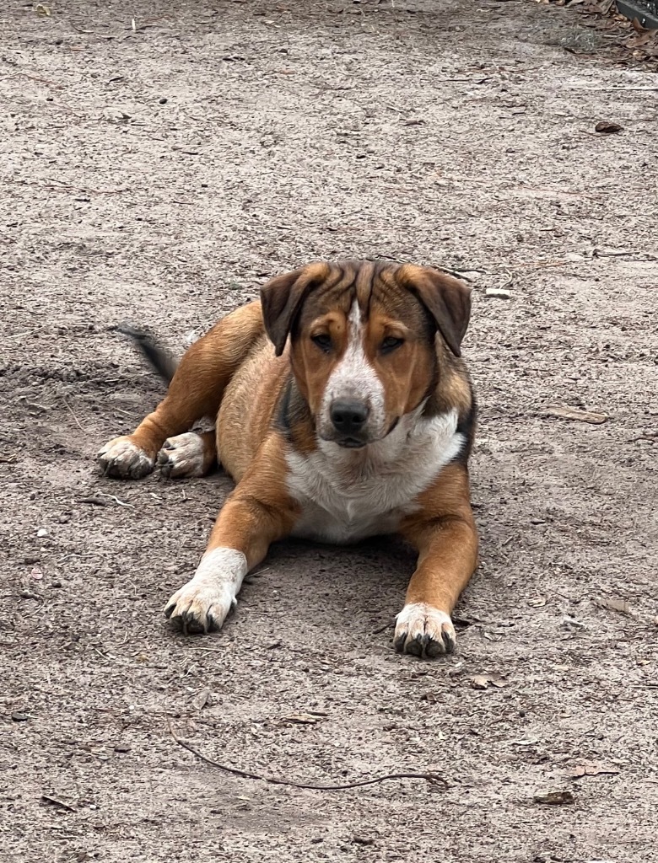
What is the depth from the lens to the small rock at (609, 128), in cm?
1043.0
